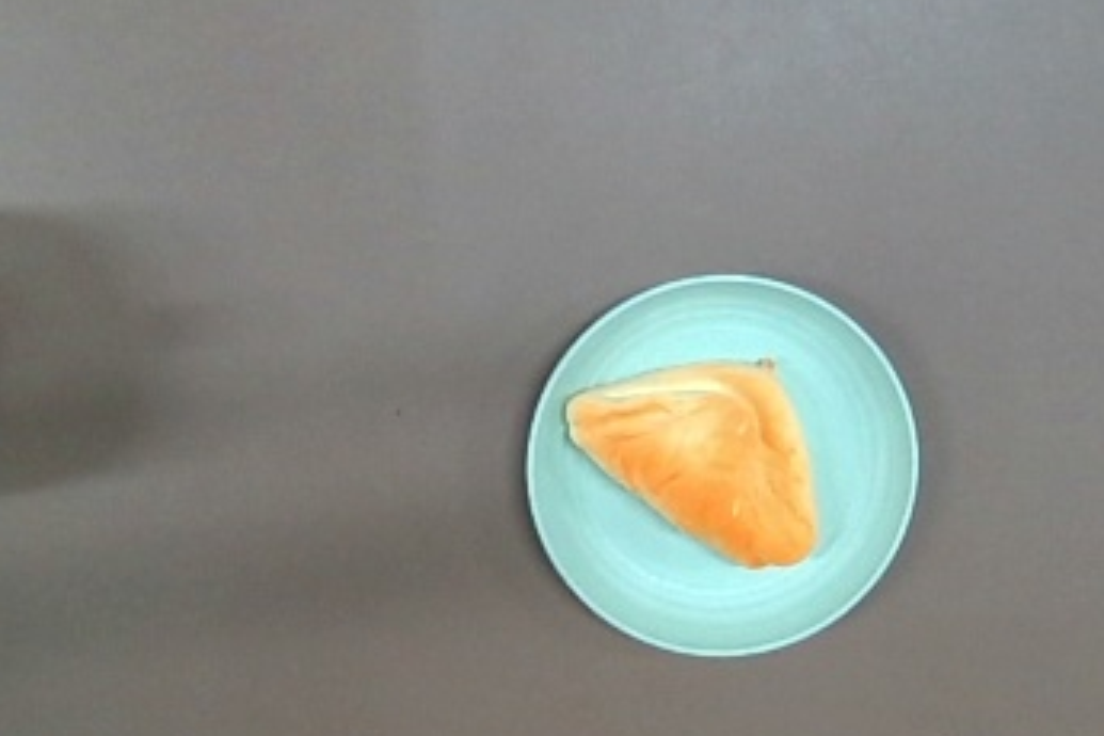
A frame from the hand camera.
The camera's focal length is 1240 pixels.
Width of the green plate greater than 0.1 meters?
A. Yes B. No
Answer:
A.
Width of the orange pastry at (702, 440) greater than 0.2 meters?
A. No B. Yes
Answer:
A.
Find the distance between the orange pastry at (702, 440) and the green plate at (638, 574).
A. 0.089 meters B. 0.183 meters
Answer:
A.
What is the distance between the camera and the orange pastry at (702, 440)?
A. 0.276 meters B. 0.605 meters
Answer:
B.
